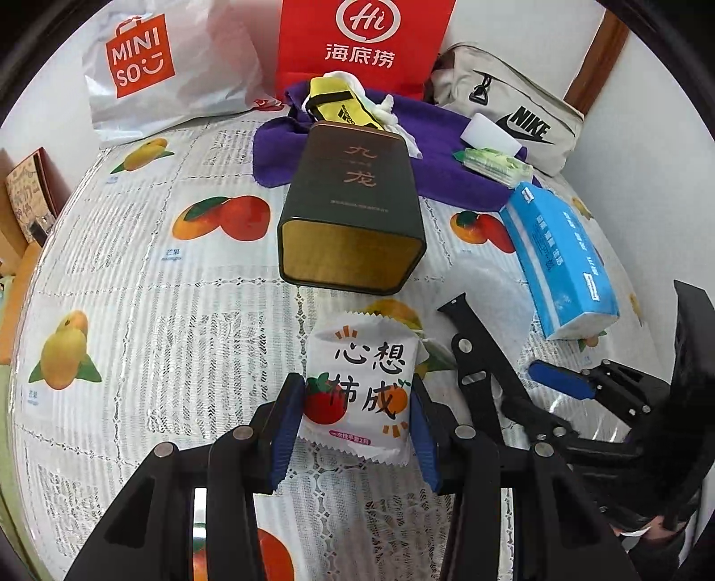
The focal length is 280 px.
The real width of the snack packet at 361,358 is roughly 4.4 centimeters.
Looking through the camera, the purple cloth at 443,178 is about 23.1 centimeters away.
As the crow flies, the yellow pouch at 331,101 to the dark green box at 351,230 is 18.3 centimeters.
